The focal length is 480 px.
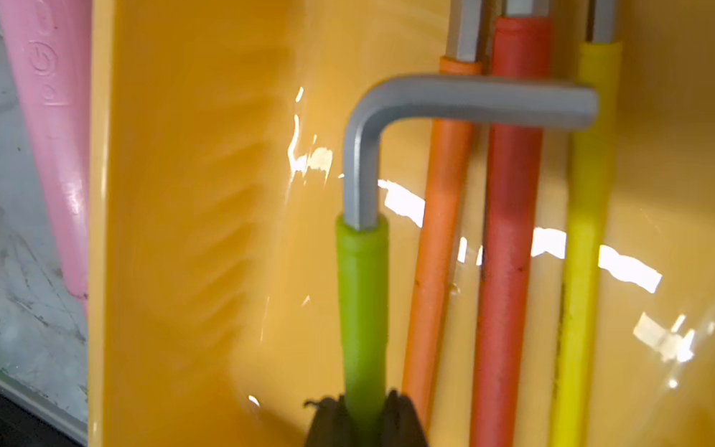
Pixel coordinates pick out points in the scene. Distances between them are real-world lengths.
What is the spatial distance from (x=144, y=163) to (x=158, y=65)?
0.076 feet

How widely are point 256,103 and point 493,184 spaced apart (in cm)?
7.2

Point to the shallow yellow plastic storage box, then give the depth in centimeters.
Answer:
(105, 92), 9.8 centimeters

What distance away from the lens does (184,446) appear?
0.191 meters

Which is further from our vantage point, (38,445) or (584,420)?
(38,445)

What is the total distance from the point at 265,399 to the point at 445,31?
0.518ft

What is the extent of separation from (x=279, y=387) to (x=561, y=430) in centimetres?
10.8

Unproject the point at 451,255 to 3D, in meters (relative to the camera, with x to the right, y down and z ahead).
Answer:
(0.028, 0.008, 0.147)

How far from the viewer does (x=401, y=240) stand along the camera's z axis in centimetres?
15.5

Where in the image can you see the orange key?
(442, 242)

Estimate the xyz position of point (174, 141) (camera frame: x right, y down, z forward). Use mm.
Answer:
(-46, -20, 122)

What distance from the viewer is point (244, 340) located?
0.199 metres

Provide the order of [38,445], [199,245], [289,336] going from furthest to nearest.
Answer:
[38,445]
[289,336]
[199,245]

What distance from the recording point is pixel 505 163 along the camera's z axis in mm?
120

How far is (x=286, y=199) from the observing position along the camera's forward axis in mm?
168

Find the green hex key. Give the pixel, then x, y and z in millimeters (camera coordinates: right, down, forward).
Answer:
[363,302], at (1, 11, 78)

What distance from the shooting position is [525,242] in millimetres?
129

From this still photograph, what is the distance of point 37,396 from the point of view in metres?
0.315

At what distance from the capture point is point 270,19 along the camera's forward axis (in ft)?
0.425

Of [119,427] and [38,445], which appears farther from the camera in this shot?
[38,445]
